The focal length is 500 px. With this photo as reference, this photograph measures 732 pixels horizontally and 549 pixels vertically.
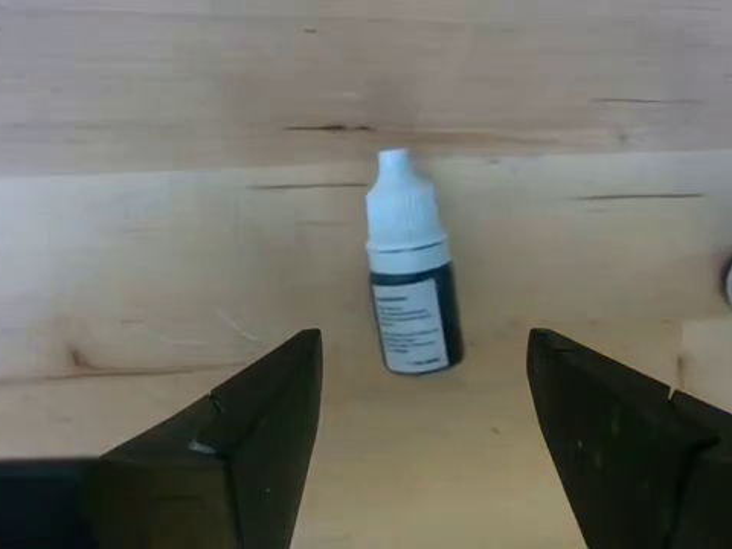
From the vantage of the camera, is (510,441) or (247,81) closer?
(247,81)

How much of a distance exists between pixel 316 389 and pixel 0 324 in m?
0.07

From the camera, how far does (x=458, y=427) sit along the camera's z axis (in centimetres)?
13.0

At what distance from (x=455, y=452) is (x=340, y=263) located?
60mm

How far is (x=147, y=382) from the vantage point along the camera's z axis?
11.5 centimetres

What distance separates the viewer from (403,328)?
10.5 centimetres

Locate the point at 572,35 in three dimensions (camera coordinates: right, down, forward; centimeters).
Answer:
(4.8, -5.6, 11.3)

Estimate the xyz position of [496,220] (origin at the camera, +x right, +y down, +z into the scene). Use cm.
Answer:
(3.2, -1.3, 11.9)

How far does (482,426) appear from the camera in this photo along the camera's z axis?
5.14 inches

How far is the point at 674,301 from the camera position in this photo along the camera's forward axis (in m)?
0.13

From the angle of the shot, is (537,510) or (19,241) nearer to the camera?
(19,241)

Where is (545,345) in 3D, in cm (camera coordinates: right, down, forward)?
(3.8, 1.5, 10.3)

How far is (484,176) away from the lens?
11.7 cm

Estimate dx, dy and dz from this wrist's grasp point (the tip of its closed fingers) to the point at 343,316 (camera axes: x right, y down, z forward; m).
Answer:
(-0.021, -0.008, 0.010)

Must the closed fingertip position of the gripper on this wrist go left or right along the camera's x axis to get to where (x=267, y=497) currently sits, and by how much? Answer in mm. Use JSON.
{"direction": "left", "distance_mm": 30}

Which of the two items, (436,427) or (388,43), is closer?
(388,43)

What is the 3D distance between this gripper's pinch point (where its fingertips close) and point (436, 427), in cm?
3.0

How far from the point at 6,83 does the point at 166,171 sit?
0.108 feet

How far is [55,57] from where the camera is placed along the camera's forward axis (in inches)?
3.90

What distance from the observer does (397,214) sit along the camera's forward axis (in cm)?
10.2

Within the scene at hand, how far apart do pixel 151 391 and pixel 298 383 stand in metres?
0.05

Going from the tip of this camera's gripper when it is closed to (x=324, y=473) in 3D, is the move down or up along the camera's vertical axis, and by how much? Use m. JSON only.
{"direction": "down", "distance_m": 0.033}

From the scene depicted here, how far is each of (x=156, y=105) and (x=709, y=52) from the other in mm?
132

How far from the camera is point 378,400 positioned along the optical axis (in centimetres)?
12.5

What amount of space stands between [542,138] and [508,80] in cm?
1.6
